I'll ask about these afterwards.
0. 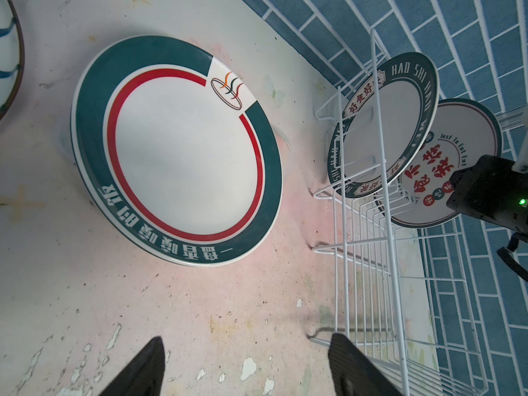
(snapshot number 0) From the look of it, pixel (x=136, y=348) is 157 mm from the camera.
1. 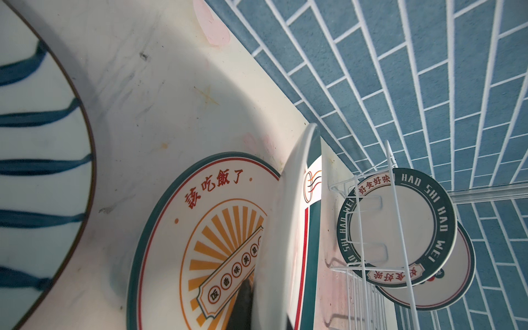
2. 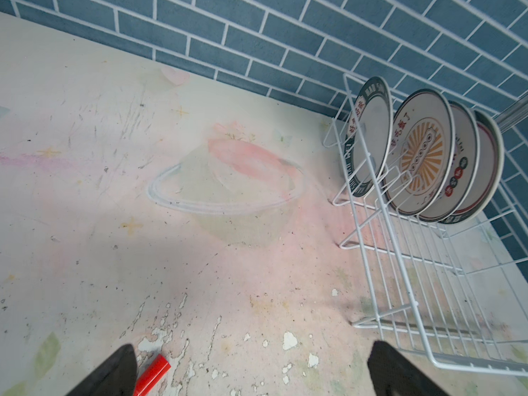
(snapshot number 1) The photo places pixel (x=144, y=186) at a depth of 138 mm.
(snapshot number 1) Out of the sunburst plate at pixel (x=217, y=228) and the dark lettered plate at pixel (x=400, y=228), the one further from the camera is the dark lettered plate.
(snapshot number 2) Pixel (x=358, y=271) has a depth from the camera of 386 mm.
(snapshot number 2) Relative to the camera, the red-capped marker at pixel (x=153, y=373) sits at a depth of 210 mm.
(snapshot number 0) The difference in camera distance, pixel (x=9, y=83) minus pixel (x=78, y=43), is -47 mm.
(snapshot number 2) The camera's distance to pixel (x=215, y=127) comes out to 432 mm.
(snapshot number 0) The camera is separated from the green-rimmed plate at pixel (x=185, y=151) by 220 mm.
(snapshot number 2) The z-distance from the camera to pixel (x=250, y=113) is 495 mm.
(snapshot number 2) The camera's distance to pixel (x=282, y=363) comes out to 268 mm.
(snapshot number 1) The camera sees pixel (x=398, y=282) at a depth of 257 mm.
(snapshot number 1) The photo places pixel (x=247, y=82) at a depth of 256 mm.
